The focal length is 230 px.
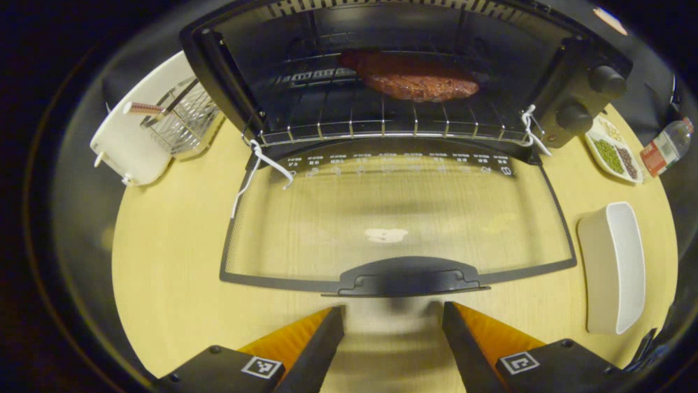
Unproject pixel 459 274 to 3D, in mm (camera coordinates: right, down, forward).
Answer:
(76, 62, 135)

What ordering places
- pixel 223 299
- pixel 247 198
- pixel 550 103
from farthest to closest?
pixel 247 198, pixel 223 299, pixel 550 103

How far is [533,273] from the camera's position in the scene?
12.7cm

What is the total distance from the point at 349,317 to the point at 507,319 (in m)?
0.125

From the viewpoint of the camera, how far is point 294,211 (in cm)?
19.4

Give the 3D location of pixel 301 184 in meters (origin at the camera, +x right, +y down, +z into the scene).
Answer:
(-0.045, -0.013, 0.207)

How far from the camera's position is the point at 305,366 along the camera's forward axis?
71mm

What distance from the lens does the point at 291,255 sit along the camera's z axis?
17.4cm

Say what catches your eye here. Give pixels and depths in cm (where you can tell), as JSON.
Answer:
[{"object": "meat", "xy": [414, 82]}, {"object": "door", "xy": [396, 215], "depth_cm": 17.5}]

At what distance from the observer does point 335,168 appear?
20.8 cm

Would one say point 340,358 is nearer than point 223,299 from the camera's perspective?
Yes

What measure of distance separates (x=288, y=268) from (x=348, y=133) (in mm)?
132

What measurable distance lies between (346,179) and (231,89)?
142 mm

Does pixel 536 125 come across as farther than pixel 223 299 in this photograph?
No

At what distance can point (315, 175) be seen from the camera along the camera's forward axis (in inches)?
8.19

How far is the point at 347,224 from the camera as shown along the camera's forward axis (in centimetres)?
17.9

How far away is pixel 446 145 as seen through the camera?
0.660 feet

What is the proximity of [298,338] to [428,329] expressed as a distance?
93 mm
